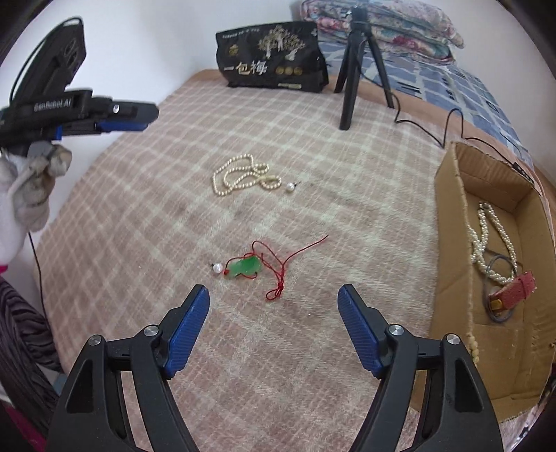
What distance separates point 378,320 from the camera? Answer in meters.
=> approximately 0.078 meters
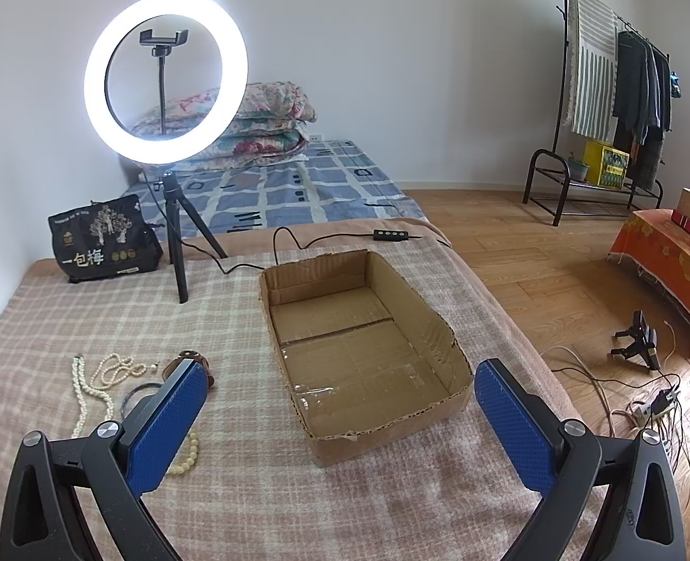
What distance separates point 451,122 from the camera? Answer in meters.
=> approximately 1.585 meters
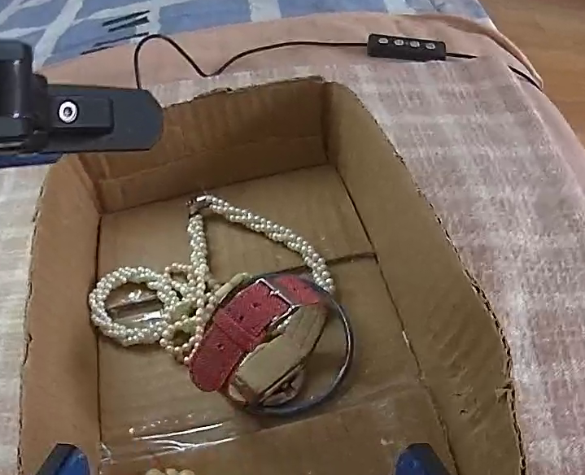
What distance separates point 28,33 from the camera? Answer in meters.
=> approximately 0.606 meters
